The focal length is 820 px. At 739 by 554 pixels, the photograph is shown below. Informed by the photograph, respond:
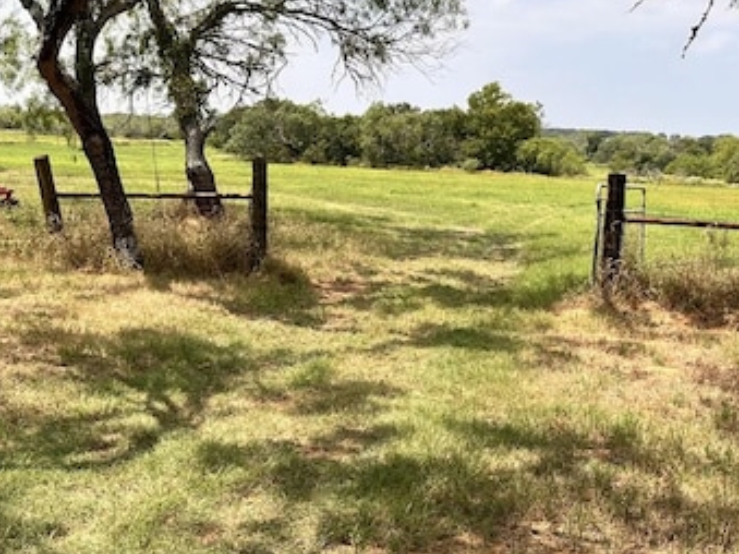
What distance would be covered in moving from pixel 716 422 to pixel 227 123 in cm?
1312

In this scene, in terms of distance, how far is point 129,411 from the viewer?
6.18 meters

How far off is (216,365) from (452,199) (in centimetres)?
2849

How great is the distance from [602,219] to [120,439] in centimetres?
711

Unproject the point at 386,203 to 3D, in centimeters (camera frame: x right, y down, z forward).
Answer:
(70, -282, 3101)

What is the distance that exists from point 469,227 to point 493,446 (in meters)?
18.1

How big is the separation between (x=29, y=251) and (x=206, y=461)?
7378 mm

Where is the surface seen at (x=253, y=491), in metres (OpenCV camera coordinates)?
(-0.64, 1.20, 4.86)

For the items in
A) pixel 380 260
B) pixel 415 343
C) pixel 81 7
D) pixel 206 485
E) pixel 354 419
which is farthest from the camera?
pixel 380 260

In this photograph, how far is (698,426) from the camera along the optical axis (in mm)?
5978

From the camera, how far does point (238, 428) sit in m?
5.89

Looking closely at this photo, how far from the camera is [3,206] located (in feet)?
56.6

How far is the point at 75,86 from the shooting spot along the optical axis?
1129 cm

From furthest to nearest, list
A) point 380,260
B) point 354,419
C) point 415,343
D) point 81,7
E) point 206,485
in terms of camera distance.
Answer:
point 380,260
point 81,7
point 415,343
point 354,419
point 206,485

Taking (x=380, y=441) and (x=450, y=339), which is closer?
(x=380, y=441)

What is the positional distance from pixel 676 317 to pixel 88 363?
634cm

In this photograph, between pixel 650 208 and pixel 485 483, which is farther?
pixel 650 208

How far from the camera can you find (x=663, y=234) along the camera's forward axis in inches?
937

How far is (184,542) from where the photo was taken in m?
4.23

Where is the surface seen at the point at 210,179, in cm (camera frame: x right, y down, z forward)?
(-331, -206, 1721)

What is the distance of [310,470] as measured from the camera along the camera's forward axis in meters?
5.17

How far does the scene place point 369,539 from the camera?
429 centimetres

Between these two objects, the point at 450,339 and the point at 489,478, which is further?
the point at 450,339
